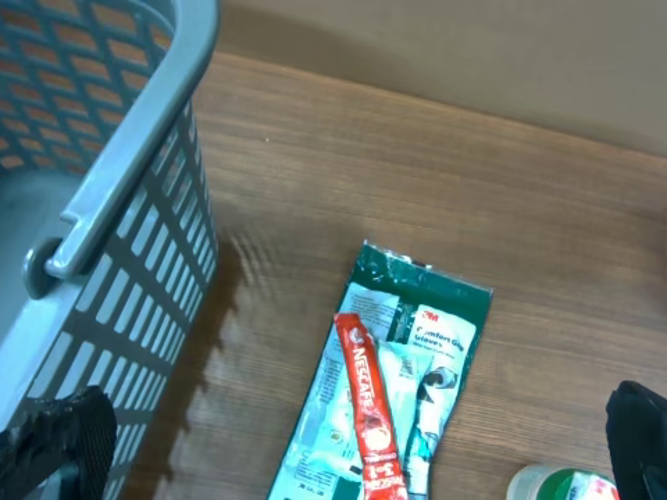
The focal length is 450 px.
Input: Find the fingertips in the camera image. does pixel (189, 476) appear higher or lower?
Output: lower
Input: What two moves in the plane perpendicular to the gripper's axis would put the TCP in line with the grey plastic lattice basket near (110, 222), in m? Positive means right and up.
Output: (-0.097, +0.008)
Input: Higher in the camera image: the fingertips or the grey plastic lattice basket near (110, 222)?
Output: the grey plastic lattice basket near (110, 222)
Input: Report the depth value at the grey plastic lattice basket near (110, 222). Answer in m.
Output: 0.167
